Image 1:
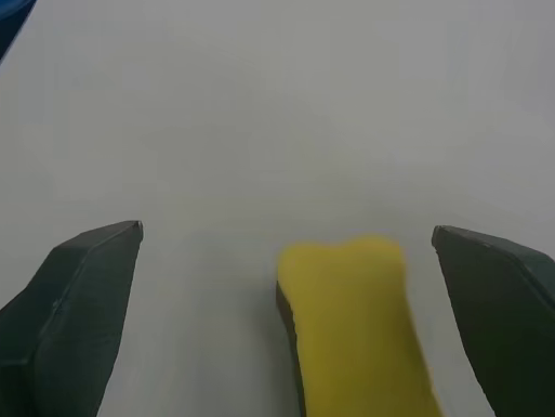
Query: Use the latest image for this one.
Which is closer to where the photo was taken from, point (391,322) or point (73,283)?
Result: Point (73,283)
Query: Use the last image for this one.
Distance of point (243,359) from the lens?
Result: 120 mm
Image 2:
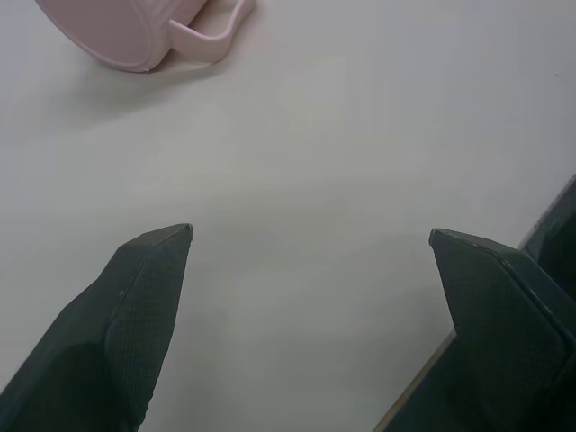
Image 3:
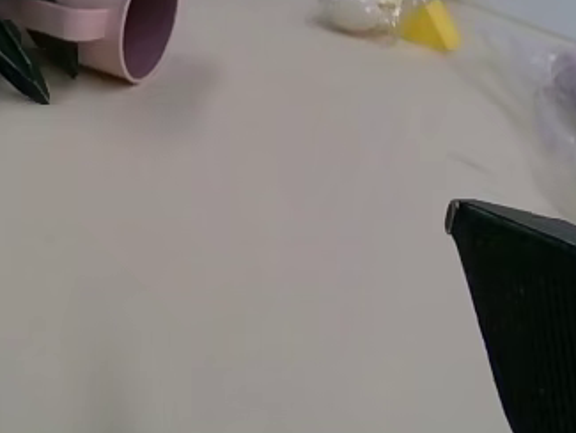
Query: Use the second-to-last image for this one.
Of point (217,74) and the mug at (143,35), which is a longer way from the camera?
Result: Point (217,74)
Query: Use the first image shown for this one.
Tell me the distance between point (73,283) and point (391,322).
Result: 73 mm
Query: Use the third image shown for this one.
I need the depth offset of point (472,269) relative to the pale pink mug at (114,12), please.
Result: -276 mm
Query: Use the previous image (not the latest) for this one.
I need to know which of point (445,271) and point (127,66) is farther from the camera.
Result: Point (127,66)
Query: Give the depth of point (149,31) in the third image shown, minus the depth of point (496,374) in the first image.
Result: 357 mm
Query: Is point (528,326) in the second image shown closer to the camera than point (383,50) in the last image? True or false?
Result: True
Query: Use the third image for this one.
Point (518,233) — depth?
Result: 88 mm
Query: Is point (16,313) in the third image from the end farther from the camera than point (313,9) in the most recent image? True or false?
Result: False
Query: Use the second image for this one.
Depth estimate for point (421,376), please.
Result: 98 mm
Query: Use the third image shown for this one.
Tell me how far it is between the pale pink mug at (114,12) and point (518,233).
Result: 335 mm
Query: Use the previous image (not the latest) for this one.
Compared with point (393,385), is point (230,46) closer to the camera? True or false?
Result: False
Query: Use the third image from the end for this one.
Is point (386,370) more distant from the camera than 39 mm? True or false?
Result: True
